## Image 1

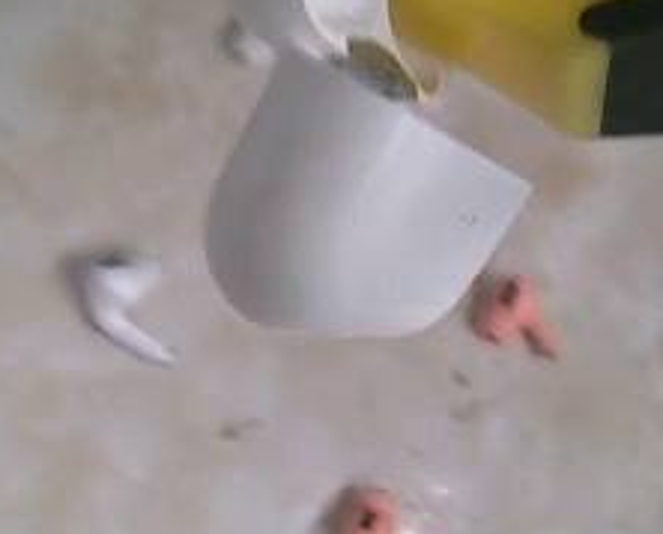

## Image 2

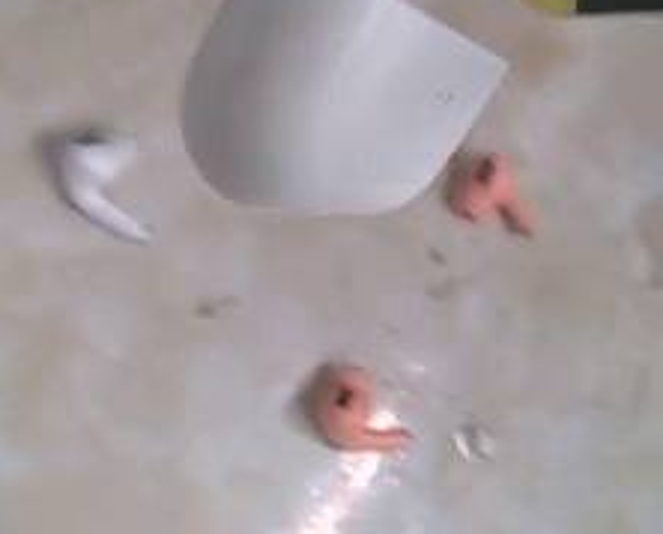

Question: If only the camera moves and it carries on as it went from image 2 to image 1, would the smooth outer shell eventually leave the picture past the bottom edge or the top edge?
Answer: the bottom edge

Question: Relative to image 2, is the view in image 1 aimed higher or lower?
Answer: higher

